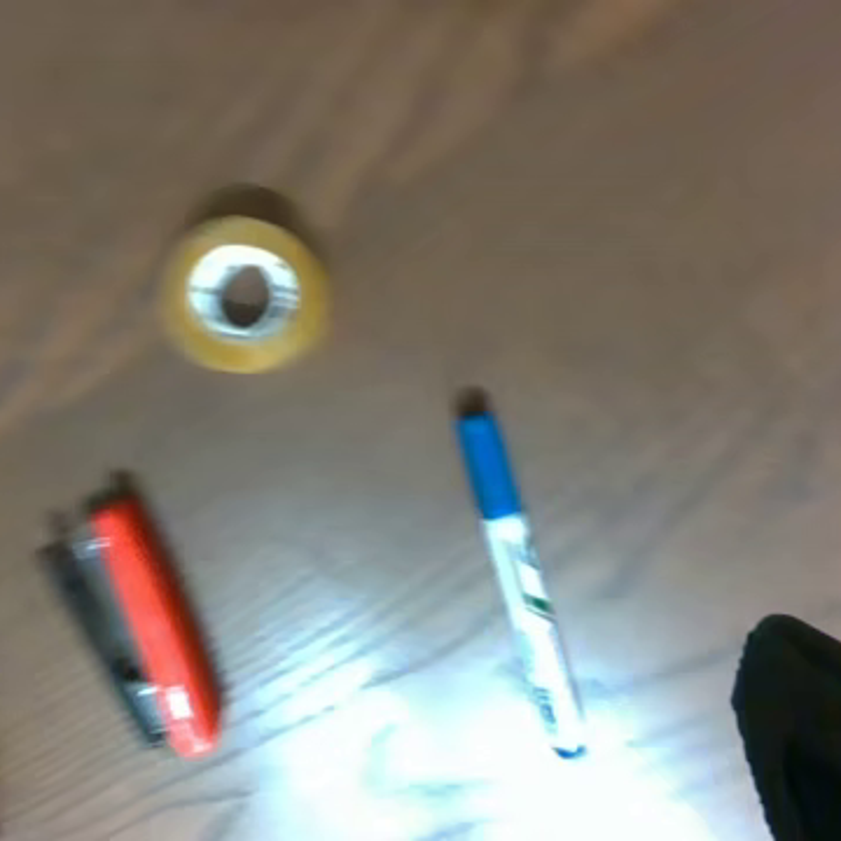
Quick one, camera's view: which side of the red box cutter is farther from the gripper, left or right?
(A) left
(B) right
(A) left
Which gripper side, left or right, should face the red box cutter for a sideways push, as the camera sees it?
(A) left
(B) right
(A) left
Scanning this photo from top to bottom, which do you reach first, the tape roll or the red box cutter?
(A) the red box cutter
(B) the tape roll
(B) the tape roll
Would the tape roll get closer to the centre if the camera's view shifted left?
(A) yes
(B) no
(A) yes
